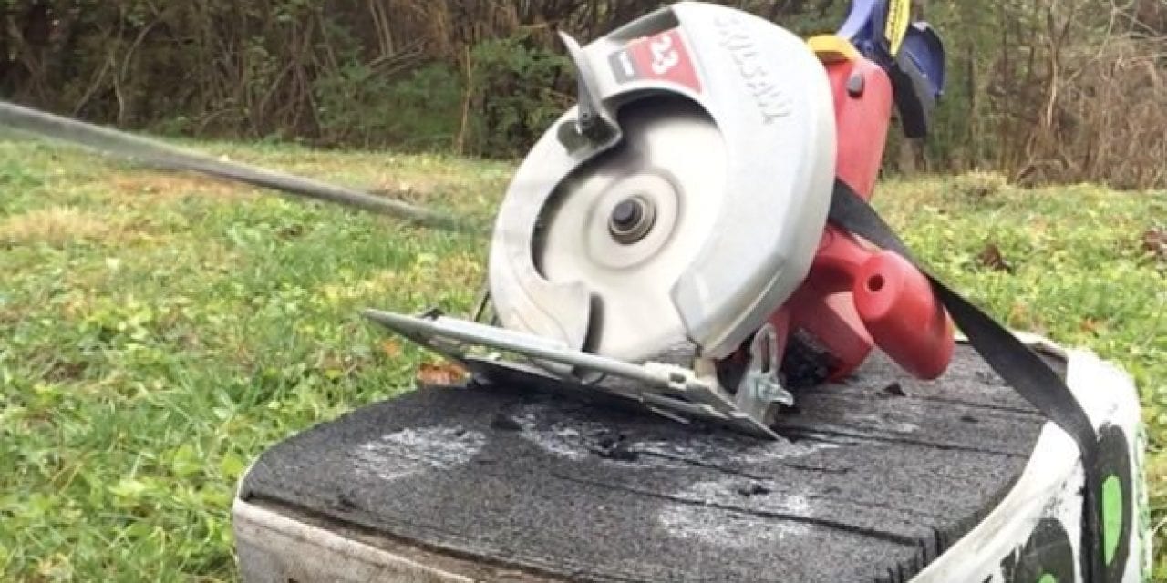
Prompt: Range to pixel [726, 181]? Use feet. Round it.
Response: 5 feet.

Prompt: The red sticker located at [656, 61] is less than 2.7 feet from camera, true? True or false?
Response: False.

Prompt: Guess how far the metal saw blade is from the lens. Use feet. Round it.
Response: 5 feet.

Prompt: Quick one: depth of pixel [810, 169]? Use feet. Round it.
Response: 5 feet.

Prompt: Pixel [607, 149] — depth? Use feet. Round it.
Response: 5 feet.

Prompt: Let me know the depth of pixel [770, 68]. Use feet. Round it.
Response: 5 feet.

